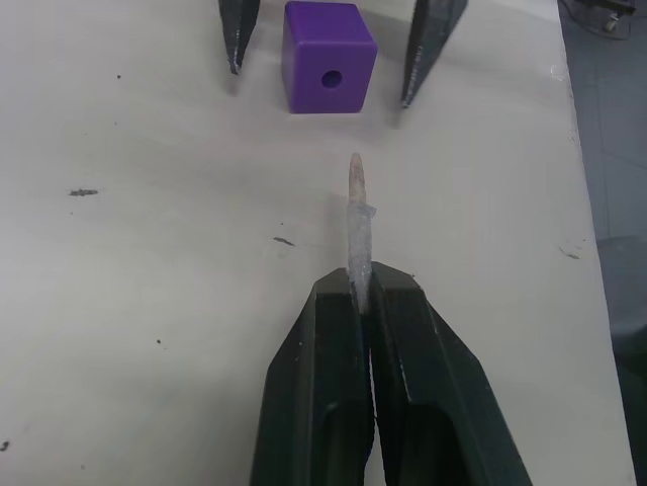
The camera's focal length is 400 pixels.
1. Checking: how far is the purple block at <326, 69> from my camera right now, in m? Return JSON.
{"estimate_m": 0.136}
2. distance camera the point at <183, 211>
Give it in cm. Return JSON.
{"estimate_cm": 11.7}
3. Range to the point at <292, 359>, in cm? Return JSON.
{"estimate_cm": 6.8}
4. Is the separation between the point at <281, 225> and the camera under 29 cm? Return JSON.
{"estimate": true}
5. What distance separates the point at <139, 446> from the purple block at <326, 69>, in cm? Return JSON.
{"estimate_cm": 12.2}
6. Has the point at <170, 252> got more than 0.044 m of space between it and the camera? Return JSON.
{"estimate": true}
